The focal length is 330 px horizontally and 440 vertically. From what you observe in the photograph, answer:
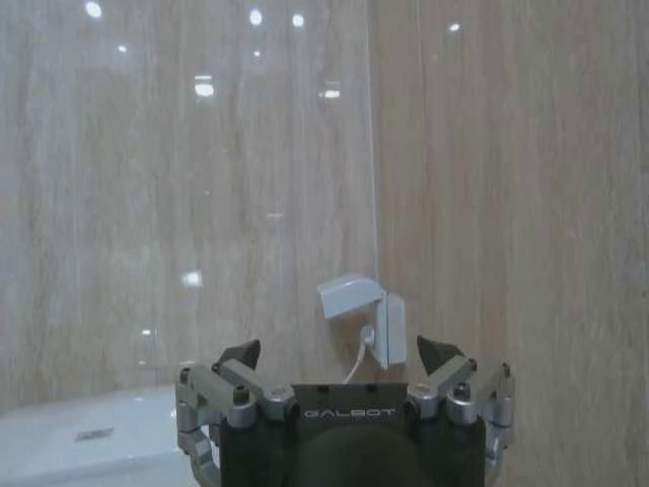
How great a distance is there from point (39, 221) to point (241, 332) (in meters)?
0.426

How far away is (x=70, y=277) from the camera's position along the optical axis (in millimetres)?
645

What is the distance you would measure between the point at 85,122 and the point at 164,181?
0.583ft

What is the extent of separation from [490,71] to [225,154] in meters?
0.520

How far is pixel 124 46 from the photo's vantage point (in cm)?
67.7

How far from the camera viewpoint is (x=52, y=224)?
25.32 inches

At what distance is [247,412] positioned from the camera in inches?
4.86

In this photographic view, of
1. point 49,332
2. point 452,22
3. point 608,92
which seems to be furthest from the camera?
point 49,332

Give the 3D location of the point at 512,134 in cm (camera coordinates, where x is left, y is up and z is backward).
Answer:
(-18.2, 8.9, -32.7)

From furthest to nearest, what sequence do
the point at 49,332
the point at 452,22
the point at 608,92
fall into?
the point at 49,332, the point at 452,22, the point at 608,92

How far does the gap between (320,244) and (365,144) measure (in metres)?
0.196

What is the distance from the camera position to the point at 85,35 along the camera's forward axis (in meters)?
0.670

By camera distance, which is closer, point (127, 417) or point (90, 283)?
point (127, 417)

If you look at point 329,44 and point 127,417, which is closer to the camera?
point 127,417

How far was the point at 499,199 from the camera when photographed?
347mm

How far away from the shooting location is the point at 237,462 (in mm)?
113

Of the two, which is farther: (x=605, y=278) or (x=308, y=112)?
(x=308, y=112)

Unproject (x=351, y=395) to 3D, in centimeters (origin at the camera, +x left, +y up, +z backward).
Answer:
(-0.9, -4.5, -13.9)

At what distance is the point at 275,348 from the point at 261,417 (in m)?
0.591

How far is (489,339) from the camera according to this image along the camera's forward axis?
36.9 cm

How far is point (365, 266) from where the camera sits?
737mm

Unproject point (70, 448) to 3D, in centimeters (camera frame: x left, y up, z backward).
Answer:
(31.8, -18.0, -40.1)

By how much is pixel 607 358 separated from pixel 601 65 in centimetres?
15.9
